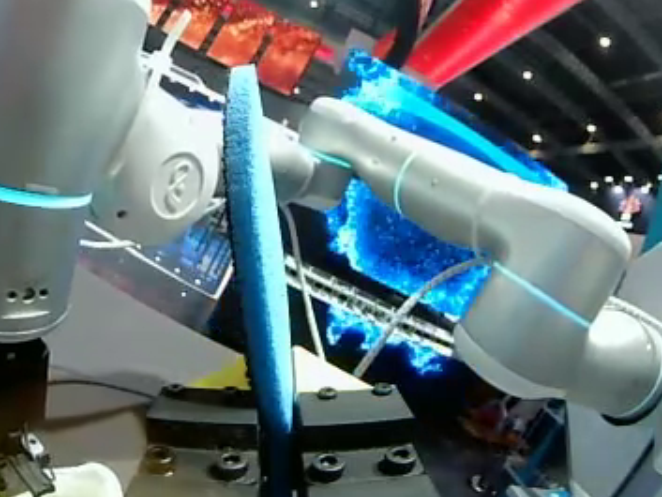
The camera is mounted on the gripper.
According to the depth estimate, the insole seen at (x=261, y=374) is 0.3 feet from the camera.
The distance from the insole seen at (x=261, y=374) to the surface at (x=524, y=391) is 1.1 feet.
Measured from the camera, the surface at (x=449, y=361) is 8.8 feet away.
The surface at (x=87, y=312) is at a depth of 2.4 feet.
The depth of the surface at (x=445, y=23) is 14.9 feet.
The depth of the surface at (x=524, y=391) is 1.1 feet.
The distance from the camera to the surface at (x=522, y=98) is 19.4 feet.
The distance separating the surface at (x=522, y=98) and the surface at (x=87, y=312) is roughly 22.9 feet.
